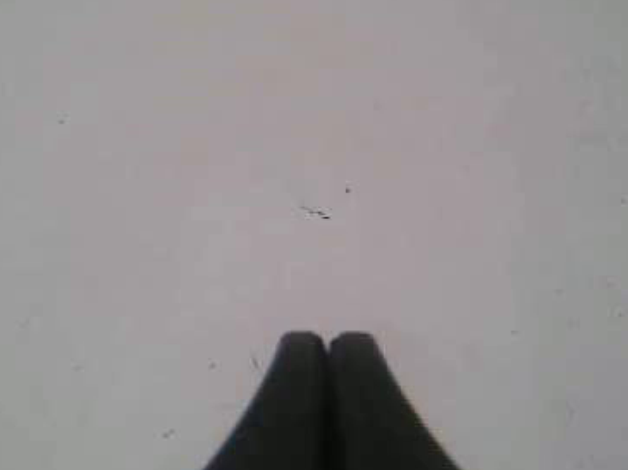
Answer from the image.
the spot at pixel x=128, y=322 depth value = 31.0 cm
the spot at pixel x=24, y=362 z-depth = 30.6 cm
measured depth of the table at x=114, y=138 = 38.6 cm
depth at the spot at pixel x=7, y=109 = 41.5 cm
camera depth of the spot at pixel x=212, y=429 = 27.4 cm
